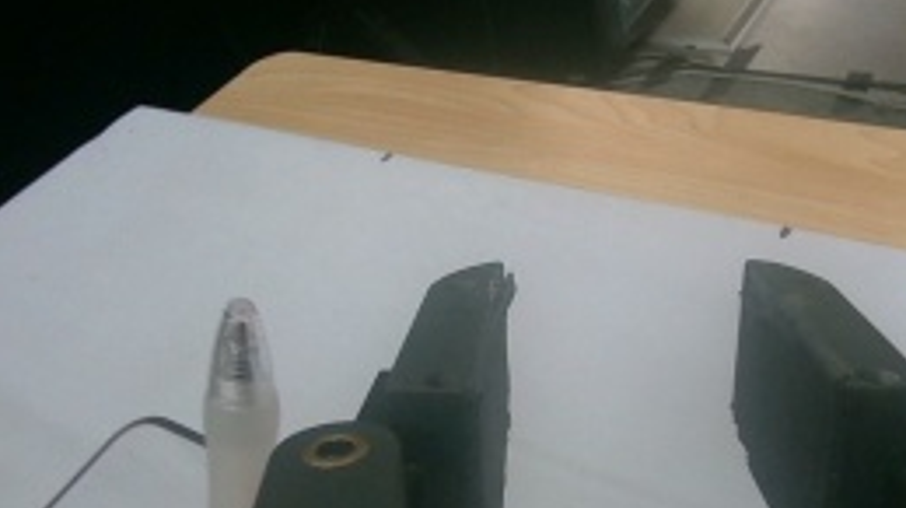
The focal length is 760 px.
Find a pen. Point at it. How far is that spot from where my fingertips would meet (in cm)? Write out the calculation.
Where the fingertips would meet: pixel (629, 376), depth ≈ 11.2 cm
Pen: pixel (243, 411), depth ≈ 12.1 cm
Ahead = object depth - fingertip depth = 12.1 - 11.2 = 0.9 cm
Right of the fingertips ≈ -6.1 cm
Down from the fingertips ≈ 0.6 cm
Total distance = sqrt(ahead^2 + right^2 + down^2) = sqrt(0.9^2 + (-6.1)^2 + 0.6^2) = 6.2 cm
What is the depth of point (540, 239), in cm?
32.0
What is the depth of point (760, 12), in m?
1.791
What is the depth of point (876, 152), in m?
0.350
